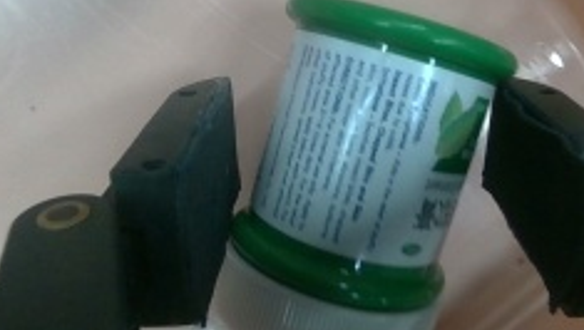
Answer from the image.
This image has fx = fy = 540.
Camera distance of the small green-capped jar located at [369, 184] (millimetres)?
78 mm
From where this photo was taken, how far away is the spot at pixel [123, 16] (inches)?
4.2 in
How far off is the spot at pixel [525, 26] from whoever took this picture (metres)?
0.108 m
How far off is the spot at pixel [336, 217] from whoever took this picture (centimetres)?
7.9 cm
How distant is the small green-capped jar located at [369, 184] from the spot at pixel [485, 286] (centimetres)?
6.2 cm
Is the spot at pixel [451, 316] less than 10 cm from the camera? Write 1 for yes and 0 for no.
0
